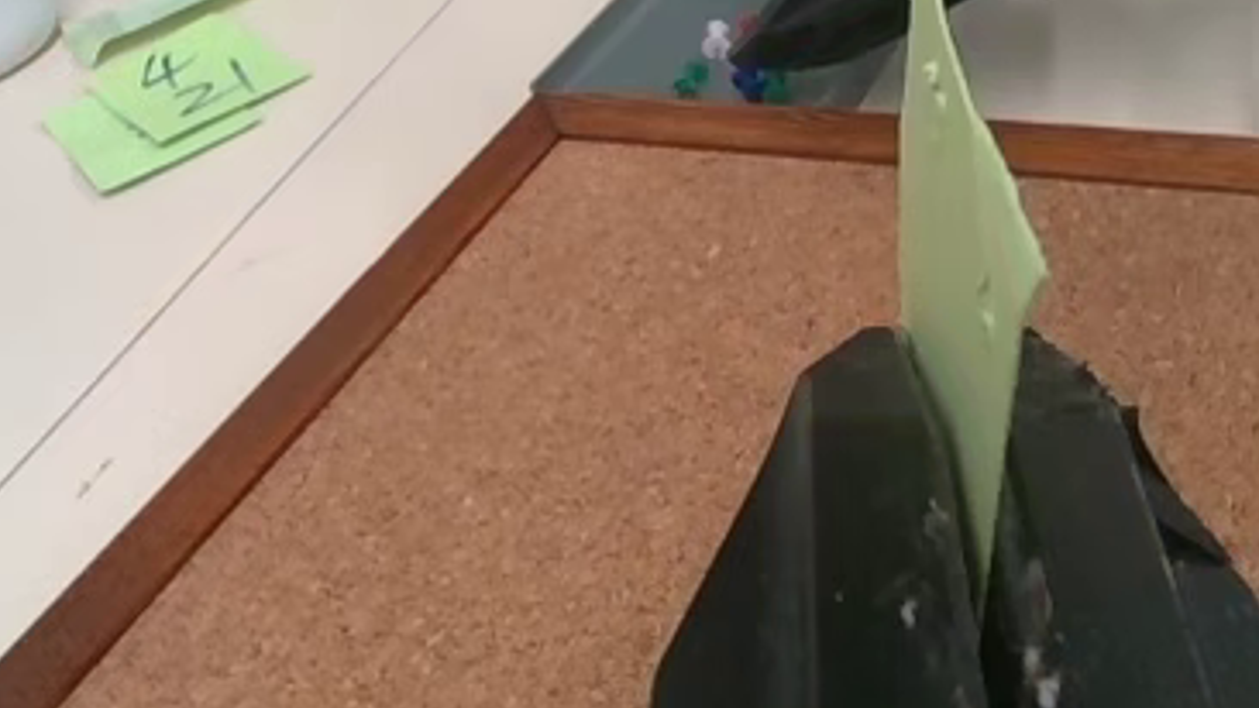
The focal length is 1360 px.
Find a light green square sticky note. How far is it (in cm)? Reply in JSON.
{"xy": [204, 70], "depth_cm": 46.1}
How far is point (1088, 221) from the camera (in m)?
0.280
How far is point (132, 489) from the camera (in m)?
0.290
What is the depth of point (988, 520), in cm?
7.0
